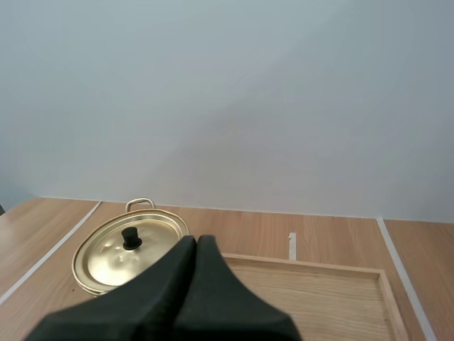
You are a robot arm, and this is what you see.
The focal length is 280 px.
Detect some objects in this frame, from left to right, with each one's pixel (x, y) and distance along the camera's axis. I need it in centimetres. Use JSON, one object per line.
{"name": "gold pot with lid", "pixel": [126, 245], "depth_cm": 40.1}
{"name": "wooden tray", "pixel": [324, 302], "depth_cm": 37.4}

